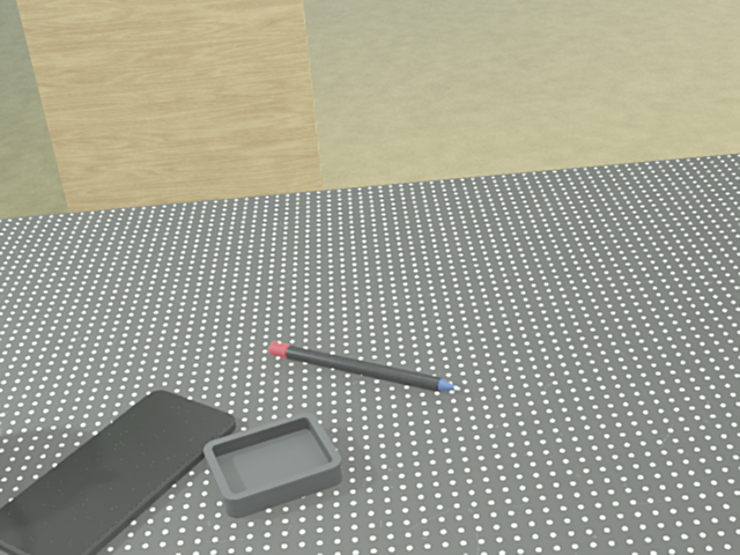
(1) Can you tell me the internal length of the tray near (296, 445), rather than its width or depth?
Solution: 7 cm
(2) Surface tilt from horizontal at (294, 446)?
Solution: 0 deg
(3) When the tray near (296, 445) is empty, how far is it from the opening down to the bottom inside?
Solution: 1 cm
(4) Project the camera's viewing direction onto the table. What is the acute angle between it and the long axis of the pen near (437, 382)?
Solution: 62 deg
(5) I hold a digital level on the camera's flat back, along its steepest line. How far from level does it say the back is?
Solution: 60 deg
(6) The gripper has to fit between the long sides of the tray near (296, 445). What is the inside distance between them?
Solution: 5 cm
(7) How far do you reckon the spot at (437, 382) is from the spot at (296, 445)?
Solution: 11 cm
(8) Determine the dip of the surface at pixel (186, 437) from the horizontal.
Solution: 0 deg
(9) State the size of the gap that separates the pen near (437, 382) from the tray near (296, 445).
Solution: 6 cm
